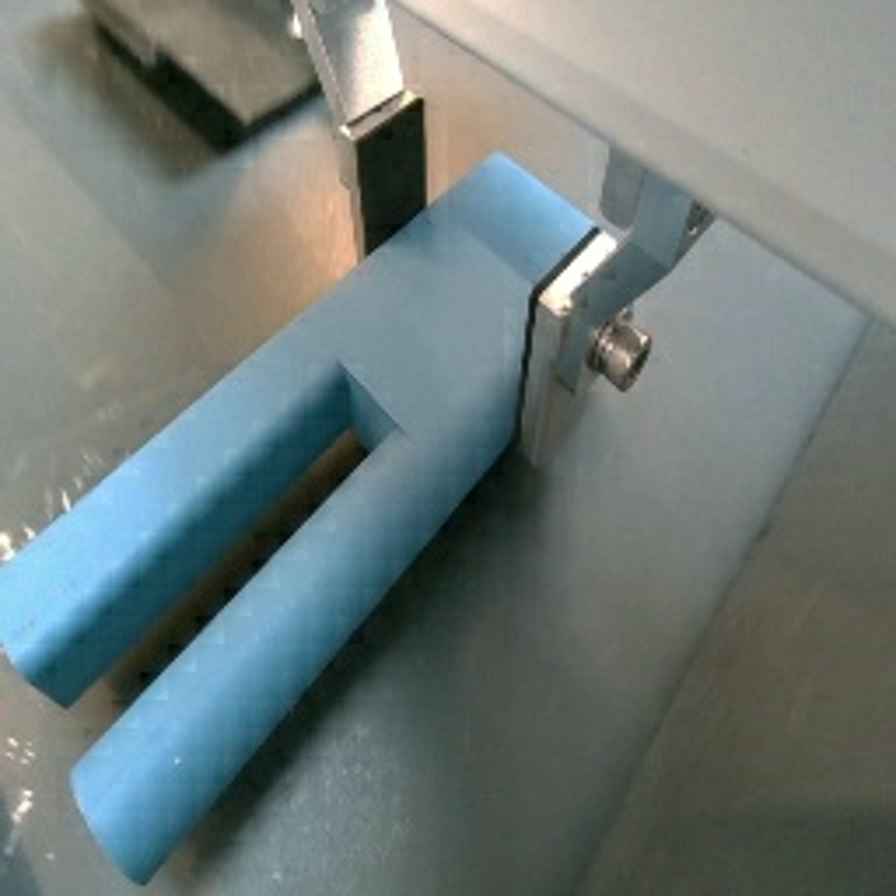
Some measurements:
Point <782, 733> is 24 mm above the table.
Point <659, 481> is 0 mm above the table.
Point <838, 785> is 32 mm above the table.
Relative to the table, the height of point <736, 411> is 0 mm.
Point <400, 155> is 41 mm above the table.
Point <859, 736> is 33 mm above the table.
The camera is 126 mm above the table.
